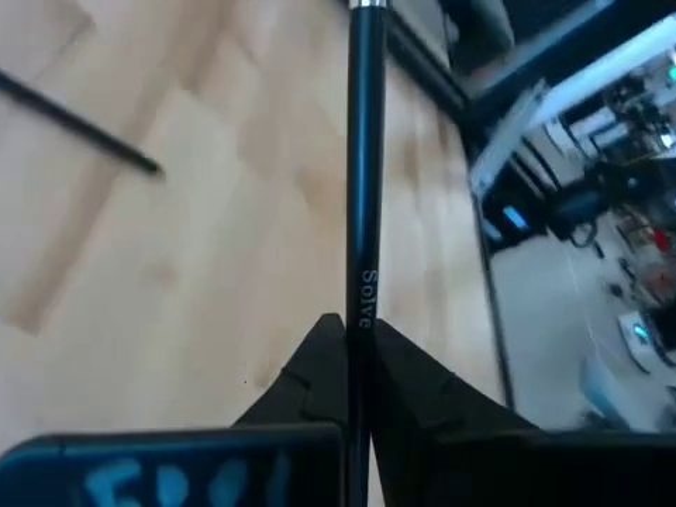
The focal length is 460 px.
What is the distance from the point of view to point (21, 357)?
139 millimetres

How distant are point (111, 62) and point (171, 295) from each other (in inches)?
4.74

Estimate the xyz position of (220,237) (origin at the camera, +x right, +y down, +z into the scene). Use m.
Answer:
(-0.058, -0.008, 0.221)

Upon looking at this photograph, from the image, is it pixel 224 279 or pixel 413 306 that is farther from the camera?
pixel 413 306

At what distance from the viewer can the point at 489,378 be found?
0.366 meters

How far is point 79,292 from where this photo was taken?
16.0 cm

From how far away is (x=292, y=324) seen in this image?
0.232 m

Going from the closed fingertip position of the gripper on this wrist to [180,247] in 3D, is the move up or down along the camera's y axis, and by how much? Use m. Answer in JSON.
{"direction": "up", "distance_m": 0.023}

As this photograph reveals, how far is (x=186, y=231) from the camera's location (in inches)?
8.14

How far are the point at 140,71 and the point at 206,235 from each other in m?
0.093

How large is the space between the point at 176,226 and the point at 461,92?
476mm

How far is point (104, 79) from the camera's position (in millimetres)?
208

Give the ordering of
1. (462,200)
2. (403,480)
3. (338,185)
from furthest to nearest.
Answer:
1. (462,200)
2. (338,185)
3. (403,480)

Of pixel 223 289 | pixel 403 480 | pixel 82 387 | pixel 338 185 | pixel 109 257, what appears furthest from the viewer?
pixel 338 185

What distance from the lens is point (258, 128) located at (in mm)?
279

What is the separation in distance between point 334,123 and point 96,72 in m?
0.183

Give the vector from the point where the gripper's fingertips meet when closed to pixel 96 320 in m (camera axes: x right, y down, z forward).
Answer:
(-0.093, 0.004, 0.051)

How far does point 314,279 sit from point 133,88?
136 millimetres

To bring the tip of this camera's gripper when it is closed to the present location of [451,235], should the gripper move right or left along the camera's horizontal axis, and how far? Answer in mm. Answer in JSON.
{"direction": "right", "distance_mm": 100}

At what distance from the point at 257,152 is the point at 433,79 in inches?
13.50

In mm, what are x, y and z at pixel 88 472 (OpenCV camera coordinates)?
(-20, 18, 35)

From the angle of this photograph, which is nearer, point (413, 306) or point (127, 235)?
point (127, 235)

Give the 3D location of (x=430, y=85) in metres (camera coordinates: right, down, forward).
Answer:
(0.108, -0.198, 0.541)

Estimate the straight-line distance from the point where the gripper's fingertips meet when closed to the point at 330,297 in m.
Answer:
0.154

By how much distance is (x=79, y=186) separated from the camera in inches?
6.97

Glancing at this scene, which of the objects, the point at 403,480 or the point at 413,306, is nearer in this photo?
the point at 403,480

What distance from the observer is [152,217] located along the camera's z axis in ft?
0.644
